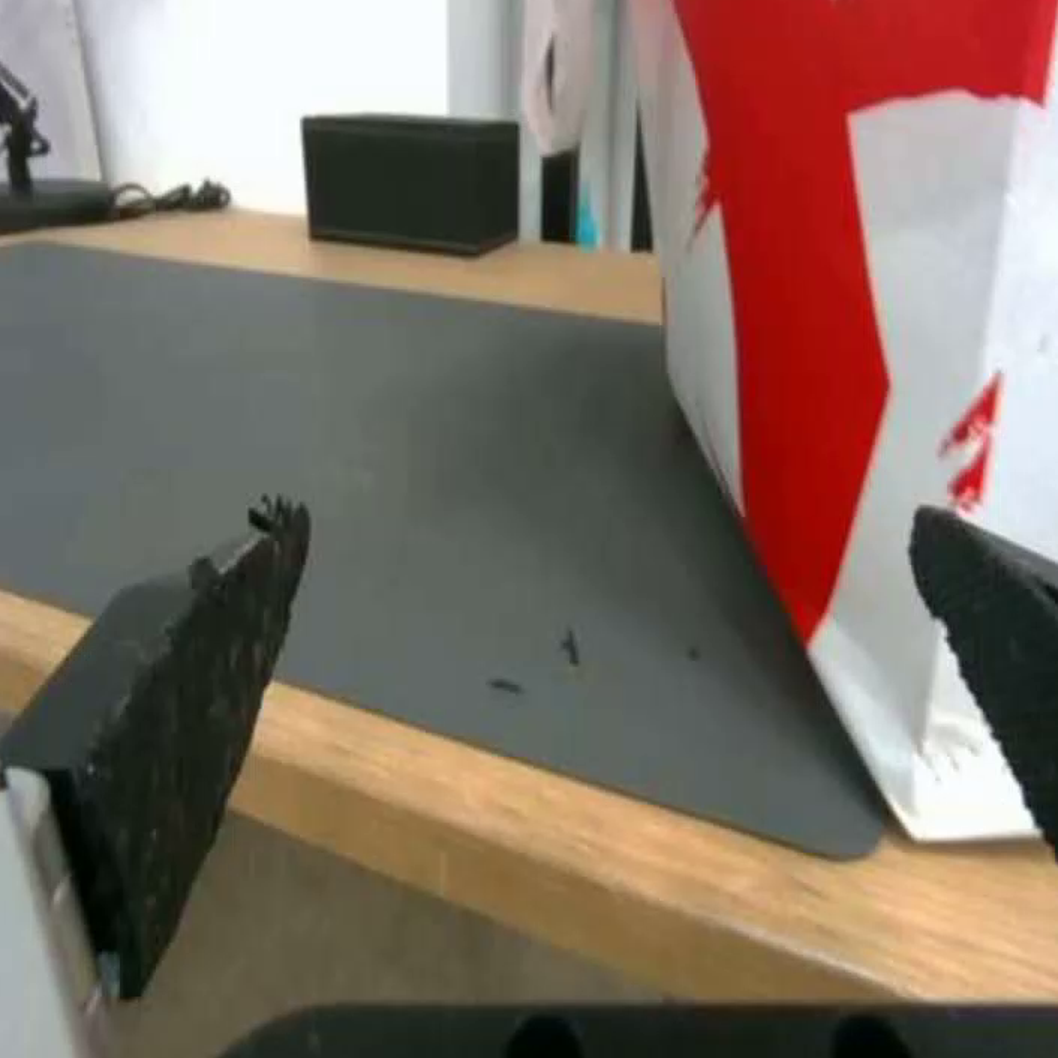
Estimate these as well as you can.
What's the depth to the black box in m?
0.737 metres
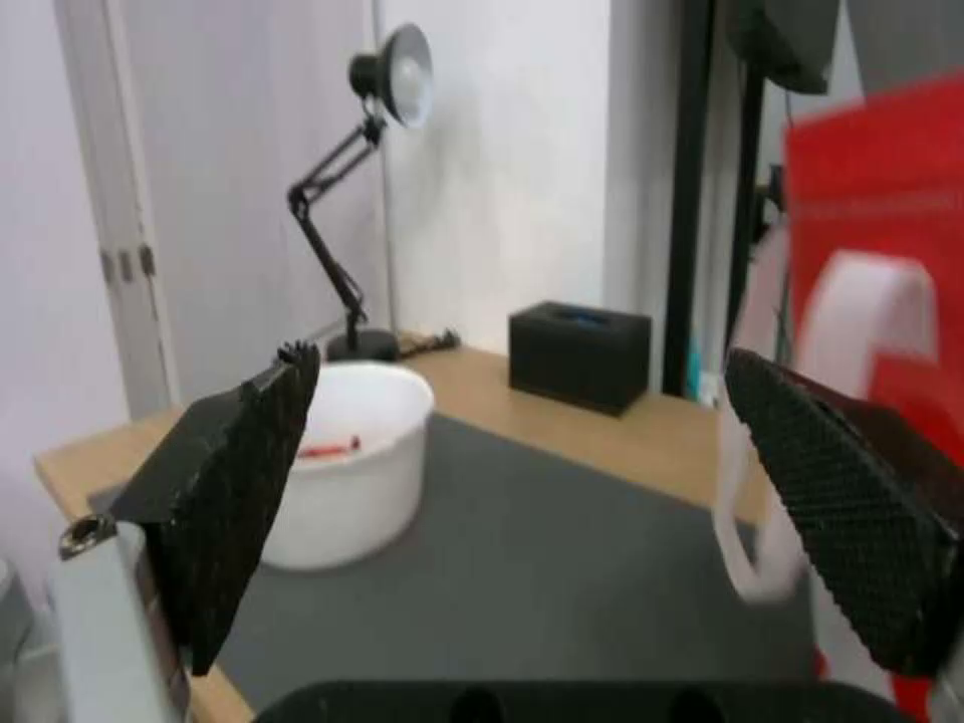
What's the depth to the white bowl in m?
0.429 metres
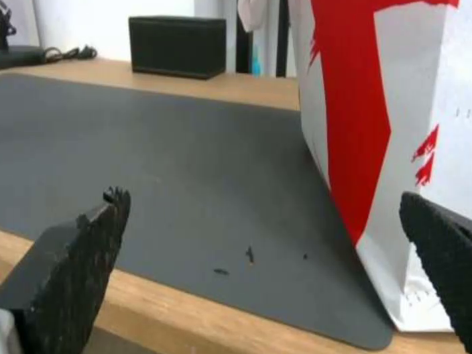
What's the depth to the black box in m?
0.732 metres
